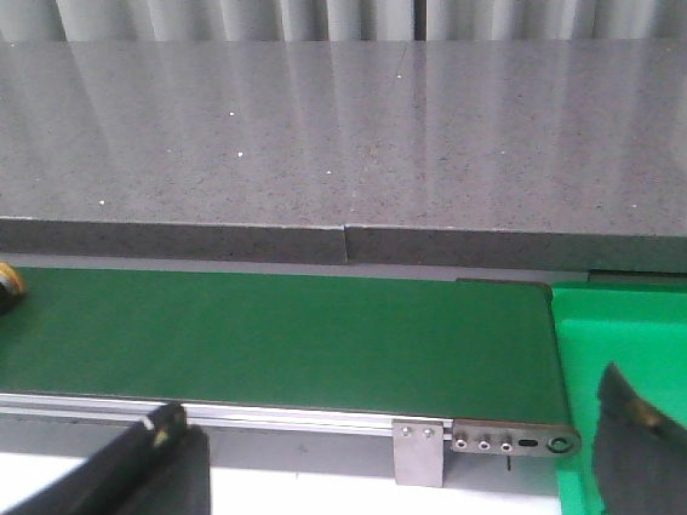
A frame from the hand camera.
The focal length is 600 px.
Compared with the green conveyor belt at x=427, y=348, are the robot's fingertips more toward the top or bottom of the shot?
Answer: bottom
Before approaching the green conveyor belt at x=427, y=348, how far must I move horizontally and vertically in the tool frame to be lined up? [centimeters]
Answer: right: 2.7; down: 13.5
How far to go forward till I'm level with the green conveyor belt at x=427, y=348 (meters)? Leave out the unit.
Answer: 0.299
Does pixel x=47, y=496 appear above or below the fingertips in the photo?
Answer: below
